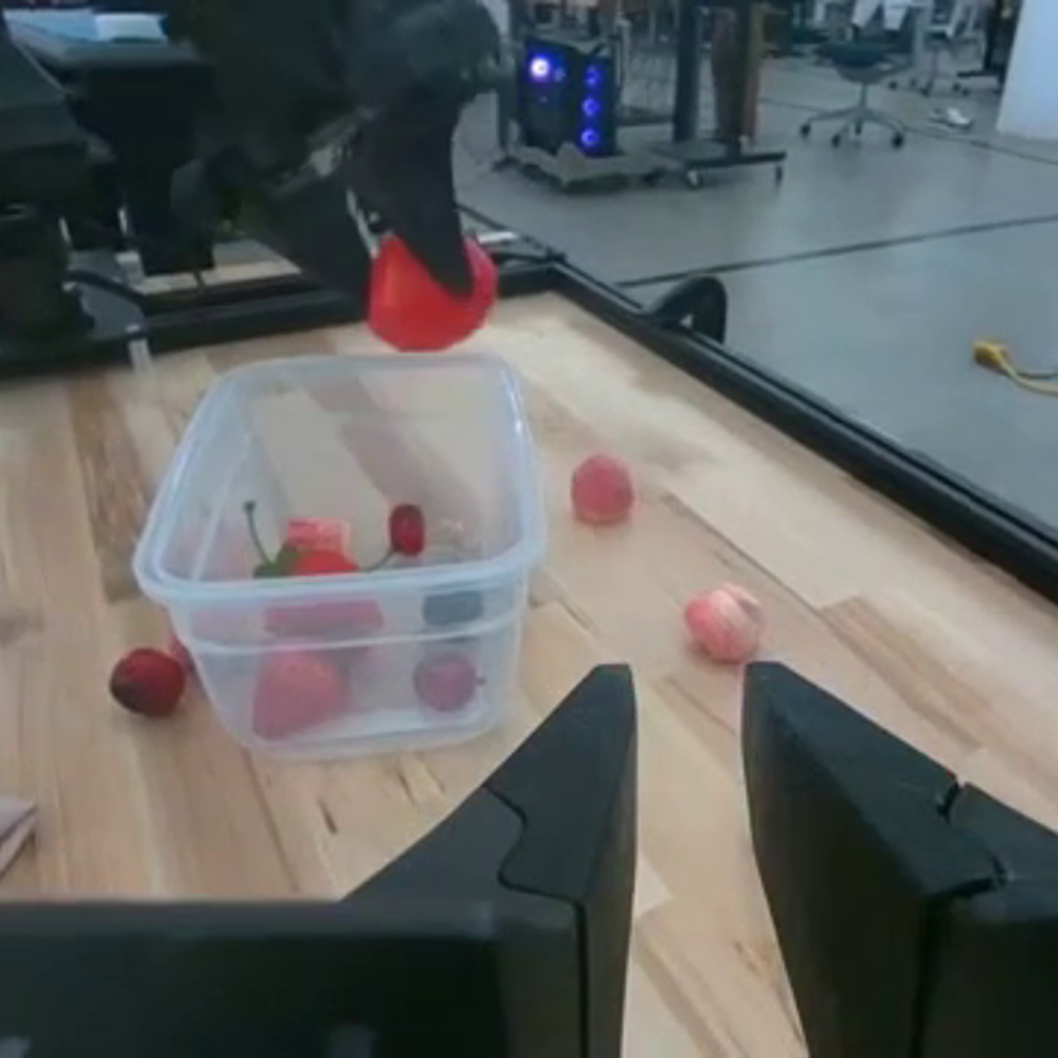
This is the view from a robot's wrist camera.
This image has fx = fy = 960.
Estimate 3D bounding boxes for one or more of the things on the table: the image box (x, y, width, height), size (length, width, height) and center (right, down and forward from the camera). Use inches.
1. red strawberry: [253, 652, 97, 89], [1.2, 0.3, 2.1], [-2.9, 2.4, 12.3] in

